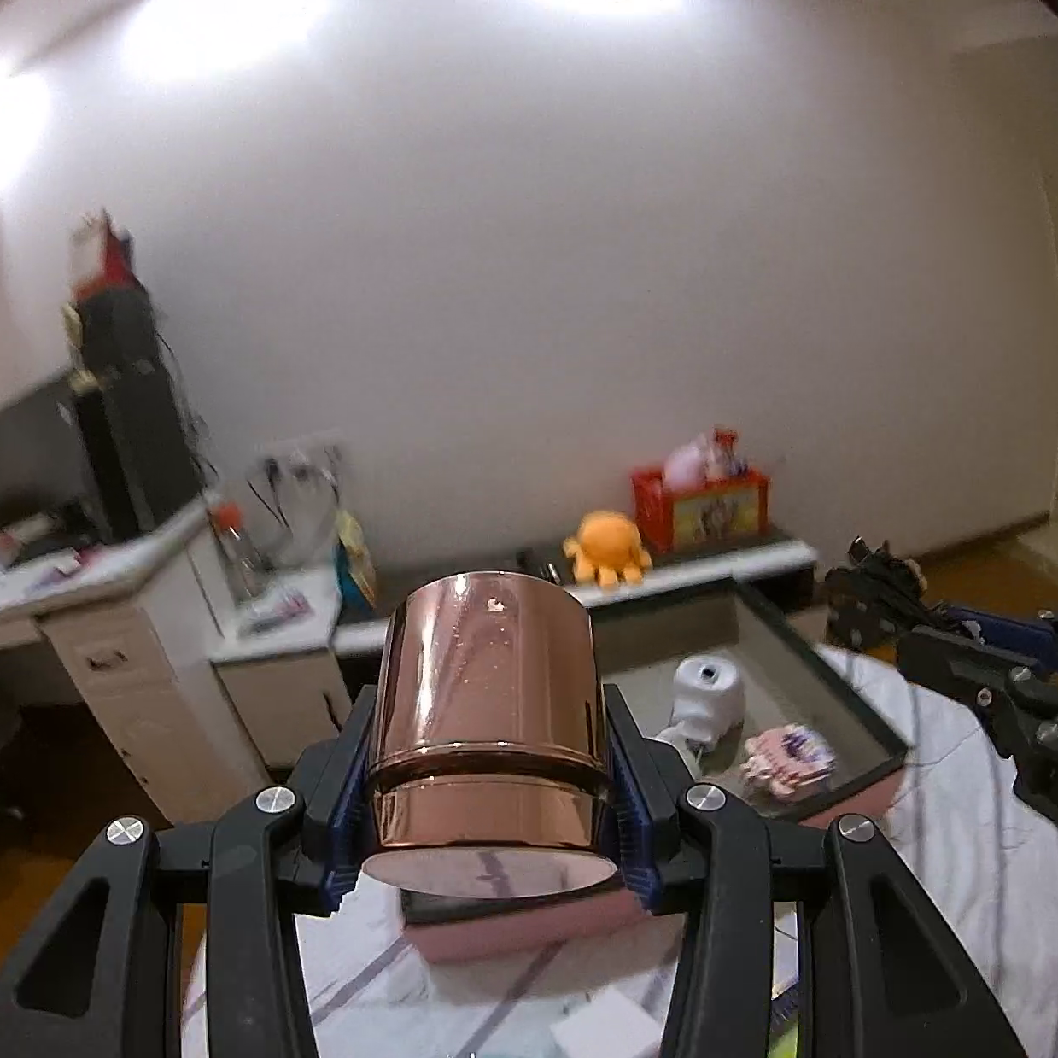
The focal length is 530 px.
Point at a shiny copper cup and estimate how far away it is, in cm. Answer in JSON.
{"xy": [489, 756], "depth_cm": 7.5}
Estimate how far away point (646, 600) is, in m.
0.404
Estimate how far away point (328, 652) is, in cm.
106.8
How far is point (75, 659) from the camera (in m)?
0.851
